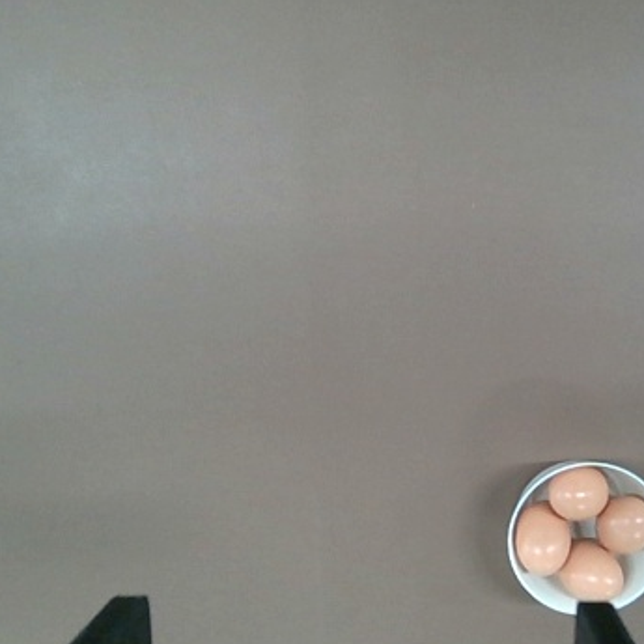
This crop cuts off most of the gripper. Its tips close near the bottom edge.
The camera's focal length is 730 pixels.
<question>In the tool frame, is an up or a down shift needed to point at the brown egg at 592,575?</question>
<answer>down</answer>
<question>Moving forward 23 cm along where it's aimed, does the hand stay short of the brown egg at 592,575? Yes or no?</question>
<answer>Yes</answer>
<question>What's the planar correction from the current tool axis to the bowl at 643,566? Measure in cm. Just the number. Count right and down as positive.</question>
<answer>+18.1, +14.0</answer>
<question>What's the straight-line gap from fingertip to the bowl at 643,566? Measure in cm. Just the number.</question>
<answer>42.1</answer>
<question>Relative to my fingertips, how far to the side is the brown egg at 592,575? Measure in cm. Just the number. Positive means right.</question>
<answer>+14.0</answer>
